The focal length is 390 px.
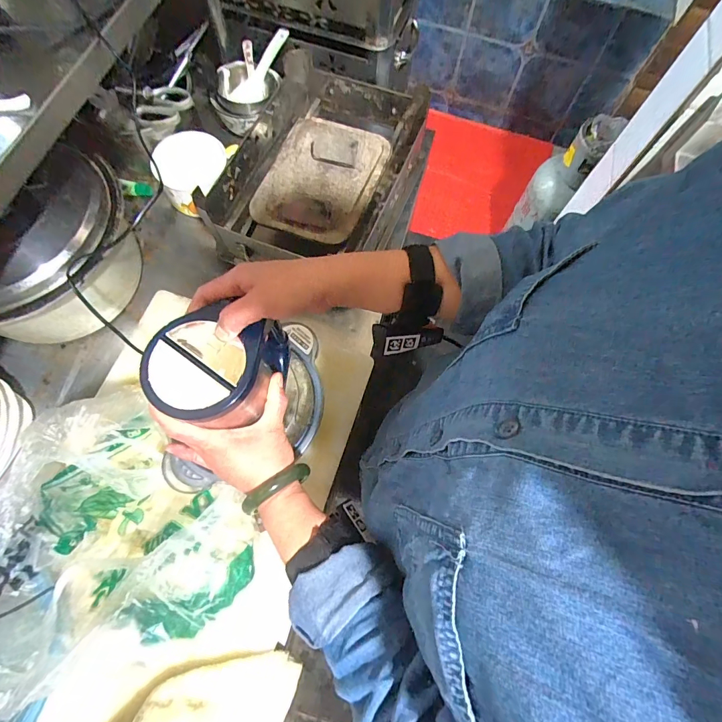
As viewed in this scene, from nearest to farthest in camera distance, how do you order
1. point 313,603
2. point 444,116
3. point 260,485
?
point 313,603 < point 260,485 < point 444,116

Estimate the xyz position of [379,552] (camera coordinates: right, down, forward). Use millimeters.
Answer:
(17, 172, 347)

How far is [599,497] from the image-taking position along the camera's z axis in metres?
0.149

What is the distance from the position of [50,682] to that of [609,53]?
8.996 ft

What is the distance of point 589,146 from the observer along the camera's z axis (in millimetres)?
1283

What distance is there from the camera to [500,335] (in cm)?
21.2

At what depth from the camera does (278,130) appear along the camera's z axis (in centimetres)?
80.5

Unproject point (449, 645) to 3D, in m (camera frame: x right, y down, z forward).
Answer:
(0.038, 0.124, 0.169)

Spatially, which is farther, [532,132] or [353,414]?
[532,132]

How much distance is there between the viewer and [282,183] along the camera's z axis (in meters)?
0.721

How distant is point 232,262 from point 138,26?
384 millimetres

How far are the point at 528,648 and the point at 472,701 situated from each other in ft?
0.144

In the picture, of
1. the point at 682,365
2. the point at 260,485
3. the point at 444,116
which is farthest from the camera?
the point at 444,116

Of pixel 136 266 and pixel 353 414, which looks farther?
pixel 136 266

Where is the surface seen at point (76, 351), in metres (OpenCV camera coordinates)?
(-0.485, -0.017, 0.659)

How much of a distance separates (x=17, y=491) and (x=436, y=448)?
1.507 ft

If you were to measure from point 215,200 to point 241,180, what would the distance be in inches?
2.36

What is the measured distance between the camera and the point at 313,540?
0.340 m

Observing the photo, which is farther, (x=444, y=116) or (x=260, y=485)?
(x=444, y=116)

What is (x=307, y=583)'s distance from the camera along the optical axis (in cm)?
32.1

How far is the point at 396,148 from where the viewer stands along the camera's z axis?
32.06 inches

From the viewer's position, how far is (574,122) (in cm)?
213.3

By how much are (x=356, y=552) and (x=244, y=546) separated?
8.21 inches
